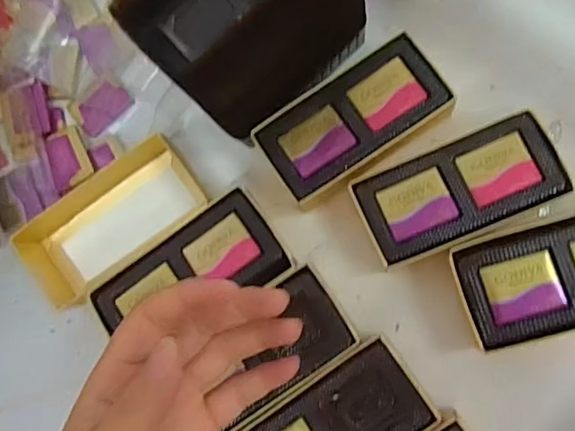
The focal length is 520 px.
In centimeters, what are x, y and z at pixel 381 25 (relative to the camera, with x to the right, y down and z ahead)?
(6.4, -12.8, 34.8)

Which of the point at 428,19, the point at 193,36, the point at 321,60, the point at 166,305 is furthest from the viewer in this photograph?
the point at 428,19

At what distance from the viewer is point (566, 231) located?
27.4 centimetres

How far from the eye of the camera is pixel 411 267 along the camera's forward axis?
0.318 metres

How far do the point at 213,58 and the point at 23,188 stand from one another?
0.202m

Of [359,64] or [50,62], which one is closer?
[359,64]

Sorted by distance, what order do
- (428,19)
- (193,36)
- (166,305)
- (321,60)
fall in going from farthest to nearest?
(428,19) → (321,60) → (193,36) → (166,305)

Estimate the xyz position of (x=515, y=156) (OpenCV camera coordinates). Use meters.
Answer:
(0.131, -0.034, 0.289)

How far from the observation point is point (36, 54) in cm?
38.8

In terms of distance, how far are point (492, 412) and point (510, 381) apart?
0.070 ft

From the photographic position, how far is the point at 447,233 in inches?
11.36

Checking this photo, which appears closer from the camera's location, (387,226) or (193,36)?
(193,36)

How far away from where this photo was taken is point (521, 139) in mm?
290

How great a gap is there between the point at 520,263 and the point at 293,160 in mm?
142

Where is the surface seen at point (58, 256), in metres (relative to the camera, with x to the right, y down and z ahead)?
(-0.144, 0.026, 0.341)

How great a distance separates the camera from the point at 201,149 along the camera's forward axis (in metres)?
0.361

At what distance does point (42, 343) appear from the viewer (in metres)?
0.363

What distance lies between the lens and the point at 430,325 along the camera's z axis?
1.025 feet

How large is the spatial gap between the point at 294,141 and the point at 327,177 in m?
0.032

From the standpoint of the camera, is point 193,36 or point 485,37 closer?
point 193,36

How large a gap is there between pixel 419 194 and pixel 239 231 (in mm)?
108

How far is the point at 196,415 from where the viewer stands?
0.782 ft

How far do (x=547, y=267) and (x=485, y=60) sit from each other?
0.143 m
